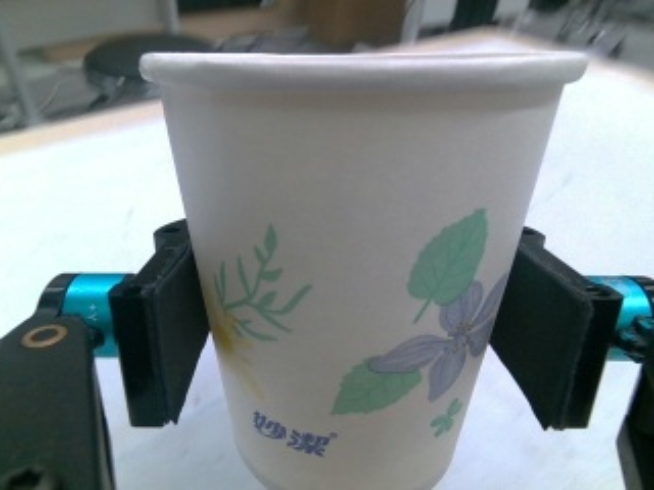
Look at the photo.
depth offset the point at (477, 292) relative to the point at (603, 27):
-2.87m
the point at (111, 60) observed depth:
0.96m
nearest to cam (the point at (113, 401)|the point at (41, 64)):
the point at (113, 401)
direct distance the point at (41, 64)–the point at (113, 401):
2.45m
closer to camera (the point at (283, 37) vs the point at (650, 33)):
the point at (283, 37)
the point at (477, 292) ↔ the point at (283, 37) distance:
2.75m
